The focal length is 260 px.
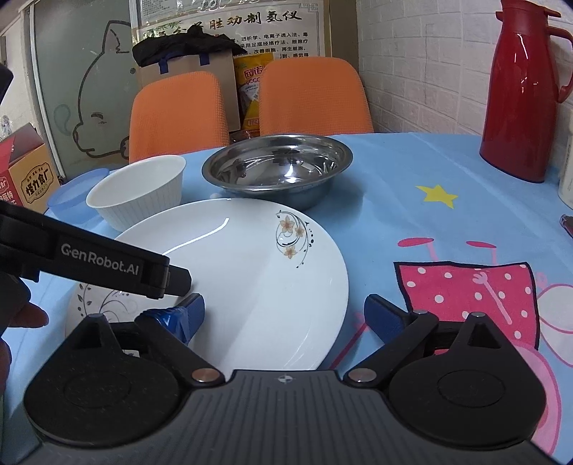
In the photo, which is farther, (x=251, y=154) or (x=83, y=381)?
(x=251, y=154)

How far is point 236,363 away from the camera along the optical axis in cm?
13.0

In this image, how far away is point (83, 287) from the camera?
144mm

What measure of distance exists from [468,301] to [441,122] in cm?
66.1

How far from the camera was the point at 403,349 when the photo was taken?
0.07 m

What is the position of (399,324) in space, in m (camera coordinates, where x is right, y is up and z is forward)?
(0.044, -0.036, 0.093)

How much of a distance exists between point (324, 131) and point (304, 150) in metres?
0.59

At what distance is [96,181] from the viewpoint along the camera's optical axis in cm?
31.0

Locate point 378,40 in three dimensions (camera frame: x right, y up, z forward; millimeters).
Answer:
(370, 774, 833)

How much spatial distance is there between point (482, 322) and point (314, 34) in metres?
1.35

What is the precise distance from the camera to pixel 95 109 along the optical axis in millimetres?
1108

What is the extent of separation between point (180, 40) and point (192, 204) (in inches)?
42.16

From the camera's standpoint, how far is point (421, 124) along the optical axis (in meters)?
0.71

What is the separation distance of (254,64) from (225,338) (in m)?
1.20

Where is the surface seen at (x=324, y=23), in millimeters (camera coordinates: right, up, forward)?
(181, 987, 969)

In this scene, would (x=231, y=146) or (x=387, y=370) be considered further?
(x=231, y=146)

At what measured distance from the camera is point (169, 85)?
71.8cm

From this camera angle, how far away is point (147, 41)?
846 millimetres

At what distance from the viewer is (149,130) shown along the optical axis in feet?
2.48

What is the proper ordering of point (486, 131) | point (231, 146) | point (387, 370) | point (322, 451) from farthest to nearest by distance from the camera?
1. point (486, 131)
2. point (231, 146)
3. point (387, 370)
4. point (322, 451)

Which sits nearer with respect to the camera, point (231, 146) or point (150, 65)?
point (231, 146)

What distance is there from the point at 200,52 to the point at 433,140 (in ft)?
3.15

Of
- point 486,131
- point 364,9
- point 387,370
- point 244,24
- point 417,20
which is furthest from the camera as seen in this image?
point 244,24
